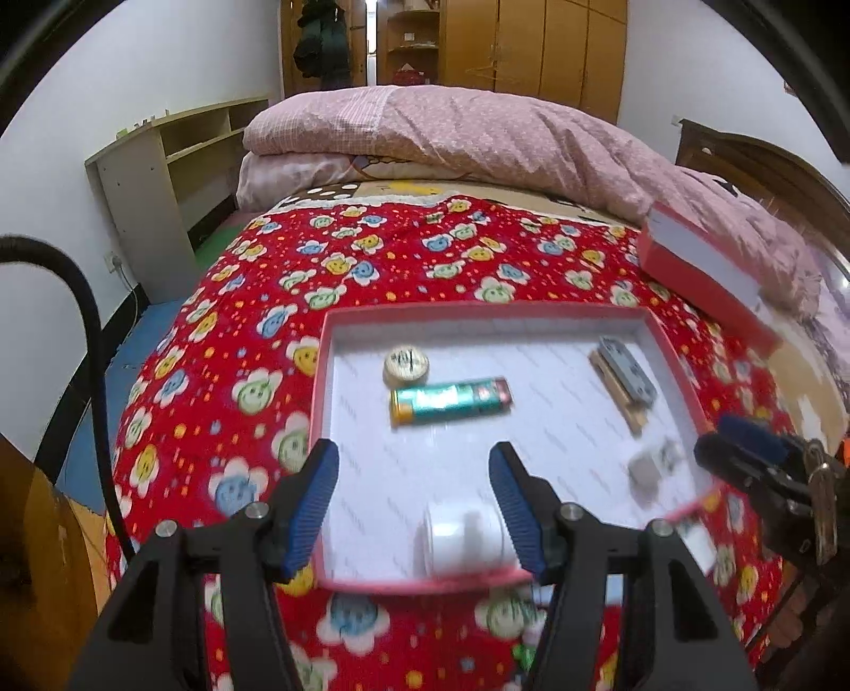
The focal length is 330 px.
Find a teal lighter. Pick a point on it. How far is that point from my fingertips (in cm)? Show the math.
Where the fingertips would meet: at (410, 448), depth ≈ 13.1 cm
Teal lighter: at (465, 399), depth ≈ 20.5 cm
Forward = object depth − fingertip depth = 20.5 − 13.1 = 7.4 cm
Right of the fingertips ≈ 3.4 cm
Down from the fingertips ≈ -1.2 cm
Straight-line distance = √(forward² + right² + down²) = √(7.4² + 3.4² + (-1.2)²) = 8.2 cm
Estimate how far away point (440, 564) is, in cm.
12.5
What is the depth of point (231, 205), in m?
1.724
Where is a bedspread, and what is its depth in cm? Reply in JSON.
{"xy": [217, 416], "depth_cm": 19.9}
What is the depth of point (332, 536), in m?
0.161
